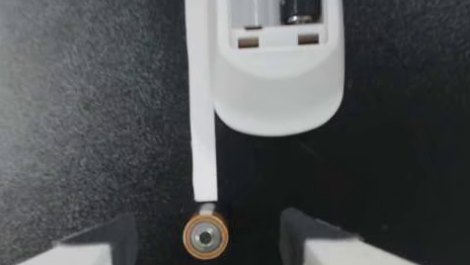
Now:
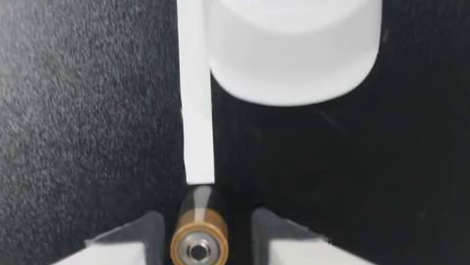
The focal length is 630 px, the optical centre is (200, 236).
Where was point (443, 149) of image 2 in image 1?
[400, 172]
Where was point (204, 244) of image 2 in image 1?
[210, 232]
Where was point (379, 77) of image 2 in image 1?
[345, 116]
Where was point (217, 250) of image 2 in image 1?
[220, 237]
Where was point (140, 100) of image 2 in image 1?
[159, 135]
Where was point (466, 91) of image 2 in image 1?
[415, 126]
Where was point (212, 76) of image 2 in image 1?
[216, 114]
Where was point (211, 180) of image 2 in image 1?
[215, 198]
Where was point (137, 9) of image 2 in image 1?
[158, 64]
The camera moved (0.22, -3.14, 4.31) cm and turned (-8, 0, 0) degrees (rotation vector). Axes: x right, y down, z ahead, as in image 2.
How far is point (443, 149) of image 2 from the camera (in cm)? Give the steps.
Match in image 1: (400, 172)
Lens distortion: small
Corrected for the turn = (400, 172) rotated by (8, 0, 0) degrees = (405, 81)
Shift in y = 81 - 149 = -68 px
Pixels from centre = 81 - 236 = -155 px
Depth = (focal length * move down - pixels from centre * move ahead) / shift = (630 * (-3.14) - (-155) * 4.31) / (-68) = (-1978.2 - (-668.05)) / (-68) = -1310.15 / (-68) = 19.3 cm
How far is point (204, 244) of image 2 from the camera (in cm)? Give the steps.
Match in image 1: (210, 232)
Lens distortion: small
Corrected for the turn = (210, 232) rotated by (8, 0, 0) degrees = (210, 143)
Shift in y = 143 - 244 = -101 px
Pixels from centre = 143 - 236 = -93 px
Depth = (focal length * move down - pixels from centre * move ahead) / shift = (630 * (-3.14) - (-93) * 4.31) / (-101) = (-1978.2 - (-400.83)) / (-101) = -1577.37 / (-101) = 15.6 cm
